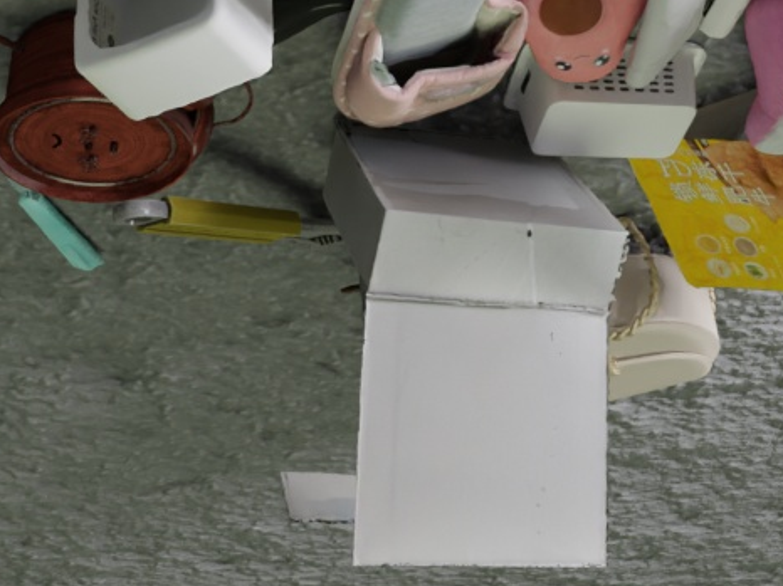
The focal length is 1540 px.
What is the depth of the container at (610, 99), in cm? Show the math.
Edges: (504, 101), (697, 101)
Physical span across the view ≈ 13.1 cm
Span in the image = 697 − 504 = 193 px
Depth = focal length × physical span / span in the image = 1540 × 13.1 / 193 = 104.5 cm
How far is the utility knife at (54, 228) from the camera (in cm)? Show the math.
Edges: (15, 184), (94, 269)
Physical span across the view ≈ 8.3 cm
Span in the image = √((94 − 15)² + (269 − 184)²) = 116 px
Depth = focal length × physical span / span in the image = 1540 × 8.3 / 116 = 110.2 cm
